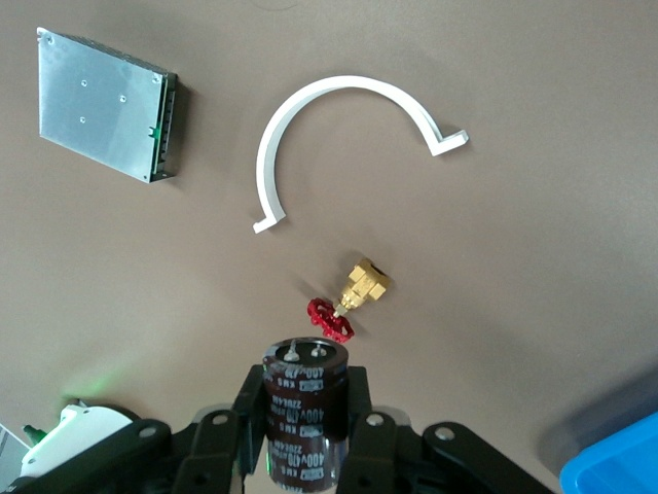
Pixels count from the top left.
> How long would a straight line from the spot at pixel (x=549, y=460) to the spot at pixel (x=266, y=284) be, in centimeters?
Roughly 33.5 centimeters.
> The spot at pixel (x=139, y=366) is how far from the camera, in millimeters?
Roughly 516 millimeters.
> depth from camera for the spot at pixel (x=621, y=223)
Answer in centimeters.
Roughly 30.5 centimeters.
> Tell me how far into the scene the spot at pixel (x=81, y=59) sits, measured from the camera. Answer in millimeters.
Roughly 345 millimeters.
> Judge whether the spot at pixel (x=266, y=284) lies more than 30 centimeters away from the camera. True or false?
True.
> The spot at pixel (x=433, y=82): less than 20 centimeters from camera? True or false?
False.
